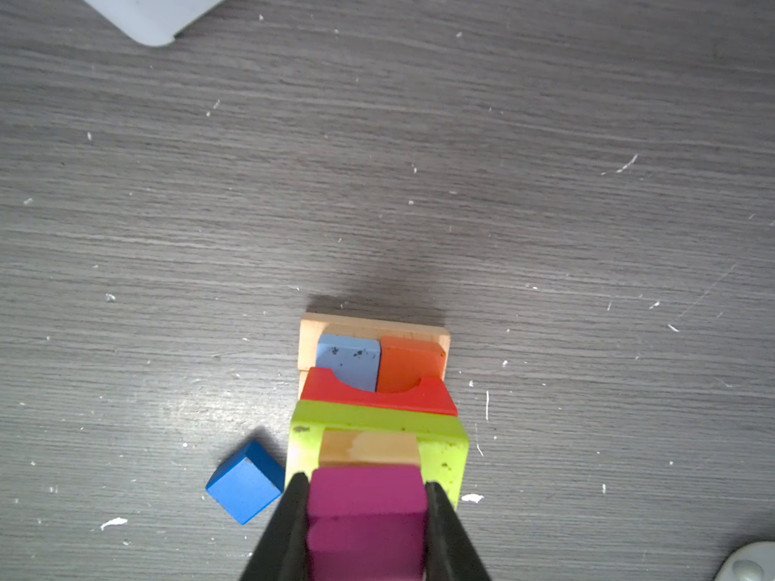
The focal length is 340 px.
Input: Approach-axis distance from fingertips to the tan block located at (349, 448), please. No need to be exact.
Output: roughly 1 cm
